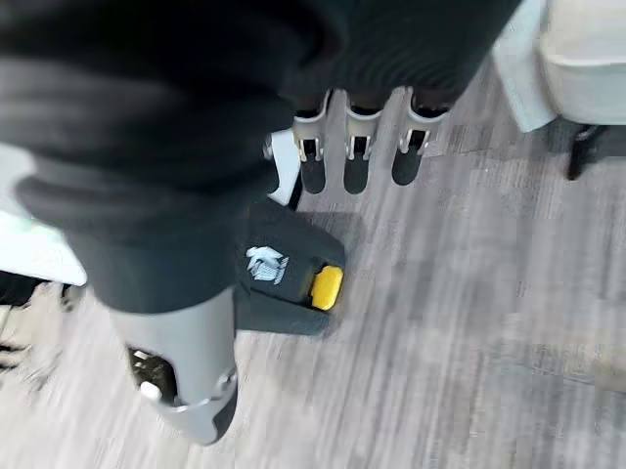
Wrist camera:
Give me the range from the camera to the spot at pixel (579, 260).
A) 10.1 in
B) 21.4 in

B

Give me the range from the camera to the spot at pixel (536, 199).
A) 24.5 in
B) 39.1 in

A

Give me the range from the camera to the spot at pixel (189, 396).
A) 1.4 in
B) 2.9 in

B

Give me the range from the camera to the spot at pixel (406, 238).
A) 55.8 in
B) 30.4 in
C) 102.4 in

B

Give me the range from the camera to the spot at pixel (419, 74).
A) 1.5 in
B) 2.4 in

B

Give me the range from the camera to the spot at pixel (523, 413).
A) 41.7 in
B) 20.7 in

B

